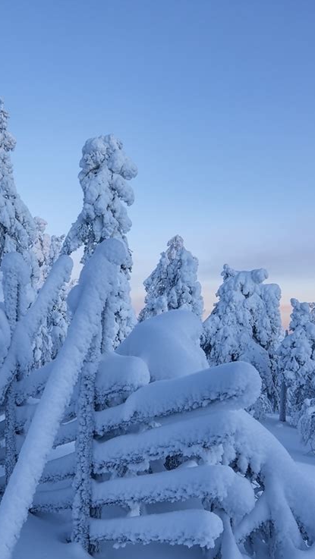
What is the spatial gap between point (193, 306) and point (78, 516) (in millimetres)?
23002

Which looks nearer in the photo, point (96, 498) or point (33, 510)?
point (96, 498)

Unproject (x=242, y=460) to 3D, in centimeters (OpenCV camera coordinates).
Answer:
(57, 122, 278)

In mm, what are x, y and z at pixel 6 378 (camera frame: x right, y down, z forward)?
(-1410, 929, 3879)

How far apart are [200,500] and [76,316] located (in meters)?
1.70

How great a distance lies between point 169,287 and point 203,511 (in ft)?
81.8

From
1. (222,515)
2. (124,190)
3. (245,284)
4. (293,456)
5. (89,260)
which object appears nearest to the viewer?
(222,515)

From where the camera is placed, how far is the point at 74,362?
305 centimetres

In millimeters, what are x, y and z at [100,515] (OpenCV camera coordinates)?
(-422, 1750, 3042)

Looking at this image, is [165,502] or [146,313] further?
[146,313]

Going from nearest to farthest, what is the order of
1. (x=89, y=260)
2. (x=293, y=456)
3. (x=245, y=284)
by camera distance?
(x=89, y=260) < (x=293, y=456) < (x=245, y=284)

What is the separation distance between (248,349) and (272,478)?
2279cm

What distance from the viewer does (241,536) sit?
2577 millimetres

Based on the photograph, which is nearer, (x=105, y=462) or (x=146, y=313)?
(x=105, y=462)

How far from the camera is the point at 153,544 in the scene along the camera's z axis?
2903 mm

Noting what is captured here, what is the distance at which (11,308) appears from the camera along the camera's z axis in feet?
13.5

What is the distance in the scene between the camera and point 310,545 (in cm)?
262

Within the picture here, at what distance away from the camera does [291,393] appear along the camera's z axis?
25.7m

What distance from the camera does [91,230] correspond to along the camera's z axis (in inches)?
656

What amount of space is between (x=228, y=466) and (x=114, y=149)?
16.0 m

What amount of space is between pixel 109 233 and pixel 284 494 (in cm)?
1403

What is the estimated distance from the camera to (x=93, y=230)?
16.2m

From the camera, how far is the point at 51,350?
2611 centimetres
